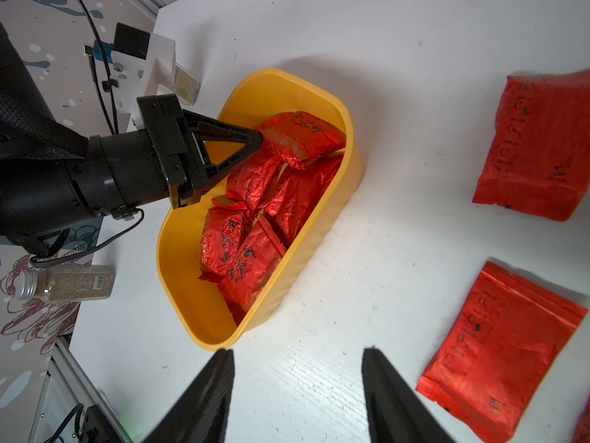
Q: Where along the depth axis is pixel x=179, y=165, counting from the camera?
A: About 18.5 cm.
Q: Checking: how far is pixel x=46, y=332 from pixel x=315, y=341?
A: About 63.9 cm.
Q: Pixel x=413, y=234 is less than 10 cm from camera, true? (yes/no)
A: No.
